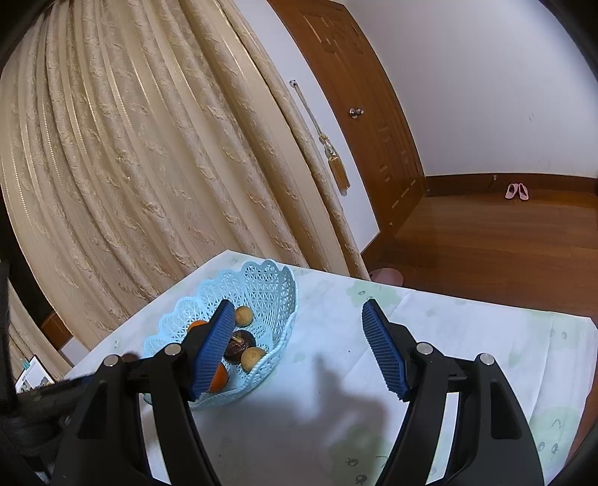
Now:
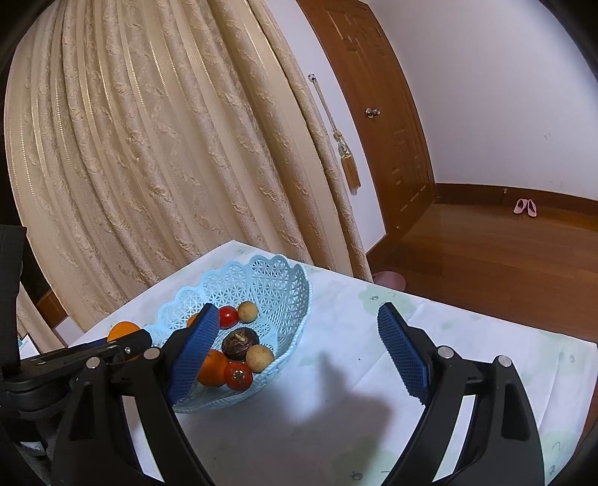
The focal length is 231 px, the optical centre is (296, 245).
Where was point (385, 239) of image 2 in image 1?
[379, 236]
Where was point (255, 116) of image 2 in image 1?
[240, 126]
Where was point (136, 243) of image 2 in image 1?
[133, 260]
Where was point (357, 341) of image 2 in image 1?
[346, 334]
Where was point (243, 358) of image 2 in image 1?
[239, 359]
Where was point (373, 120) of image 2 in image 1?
[357, 119]
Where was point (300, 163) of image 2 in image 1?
[287, 169]
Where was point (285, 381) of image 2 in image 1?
[280, 376]
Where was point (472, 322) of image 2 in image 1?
[457, 308]
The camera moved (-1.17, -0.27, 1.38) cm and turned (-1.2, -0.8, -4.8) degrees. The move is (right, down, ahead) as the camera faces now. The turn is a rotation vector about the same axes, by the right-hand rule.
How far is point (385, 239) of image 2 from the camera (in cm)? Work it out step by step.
In image 1: (379, 236)
Lens distortion: small
Without the rotation = (379, 236) rotated by (1.2, 0.8, 4.8) degrees = (383, 238)
Shift in x = 383 - 385 = -2 px, too small to triangulate
Depth by eye ≈ 151.1 cm
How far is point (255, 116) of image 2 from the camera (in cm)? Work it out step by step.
In image 1: (240, 126)
Lens distortion: too large to triangulate
Depth by eye ≈ 77.7 cm
